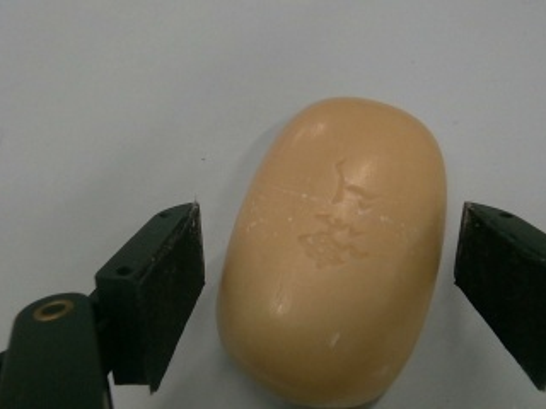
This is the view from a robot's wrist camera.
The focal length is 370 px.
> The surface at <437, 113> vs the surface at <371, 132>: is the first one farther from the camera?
Yes
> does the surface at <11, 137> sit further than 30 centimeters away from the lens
No
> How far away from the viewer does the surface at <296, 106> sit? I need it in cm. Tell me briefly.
That's 14.4 centimeters.
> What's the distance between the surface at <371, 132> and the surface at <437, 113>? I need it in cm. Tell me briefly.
roughly 4.4 centimeters
